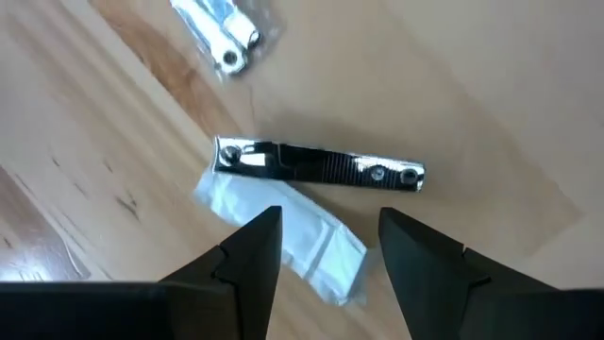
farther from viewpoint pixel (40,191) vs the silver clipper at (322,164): Pixel (40,191).
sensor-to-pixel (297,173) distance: 11.9 centimetres.
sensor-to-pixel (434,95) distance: 11.8 centimetres.
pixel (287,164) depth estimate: 11.9 centimetres.
